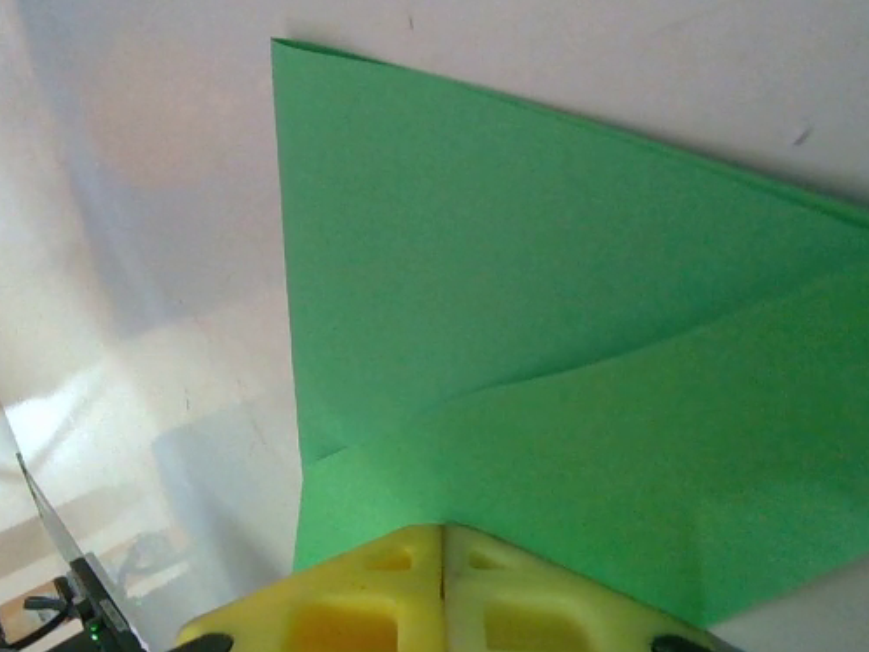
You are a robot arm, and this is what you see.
Input: The gripper tips — how far from the paper @ (485, 239)?
A: 4.8 cm
B: 2.9 cm
Output: A
